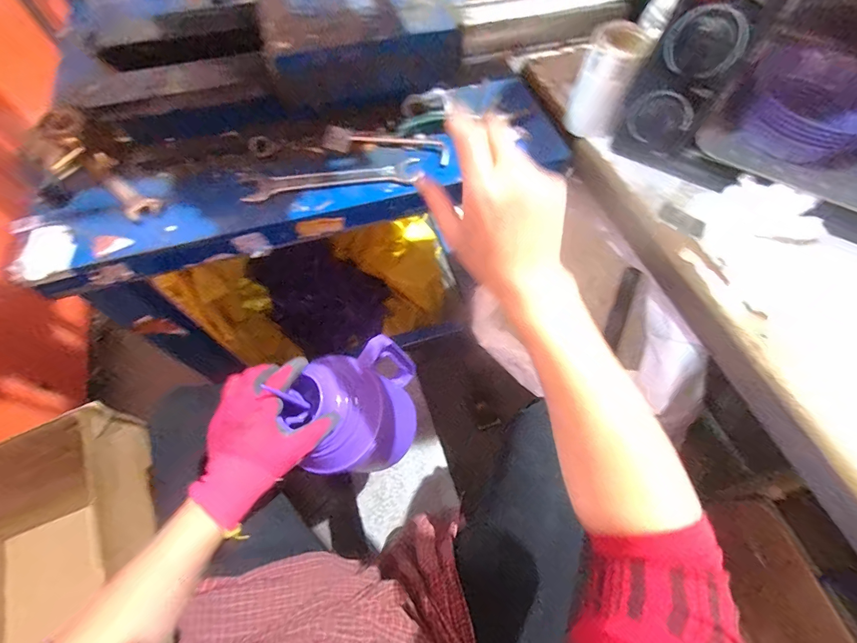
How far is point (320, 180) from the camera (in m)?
0.453
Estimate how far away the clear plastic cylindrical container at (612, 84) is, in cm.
47.4
